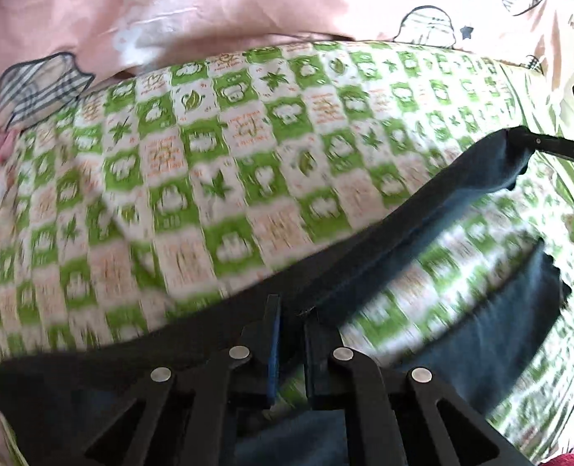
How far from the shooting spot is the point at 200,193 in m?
0.181

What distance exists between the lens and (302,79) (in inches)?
8.40

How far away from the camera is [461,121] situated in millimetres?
265

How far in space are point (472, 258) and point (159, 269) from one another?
0.885 ft

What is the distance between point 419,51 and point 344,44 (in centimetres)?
13.3

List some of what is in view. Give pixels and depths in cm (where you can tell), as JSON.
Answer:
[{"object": "pants", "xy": [442, 204]}, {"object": "quilt", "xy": [214, 159], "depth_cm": 18.8}]

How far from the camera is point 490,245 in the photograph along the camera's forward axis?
0.680 ft

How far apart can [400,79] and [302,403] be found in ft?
1.114

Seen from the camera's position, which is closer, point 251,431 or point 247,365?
point 247,365

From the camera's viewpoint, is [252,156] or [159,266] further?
[252,156]

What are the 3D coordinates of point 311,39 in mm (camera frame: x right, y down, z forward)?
(26, -219, 227)

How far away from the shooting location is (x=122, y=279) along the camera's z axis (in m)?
0.152

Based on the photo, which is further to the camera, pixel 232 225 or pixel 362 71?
pixel 362 71

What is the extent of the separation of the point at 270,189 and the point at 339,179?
2.37 inches

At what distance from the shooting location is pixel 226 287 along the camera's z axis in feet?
0.545

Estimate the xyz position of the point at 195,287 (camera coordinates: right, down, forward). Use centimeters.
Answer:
(-6.1, 3.6, 16.0)

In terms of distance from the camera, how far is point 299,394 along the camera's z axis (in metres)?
0.130

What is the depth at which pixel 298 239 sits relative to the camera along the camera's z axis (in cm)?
18.8
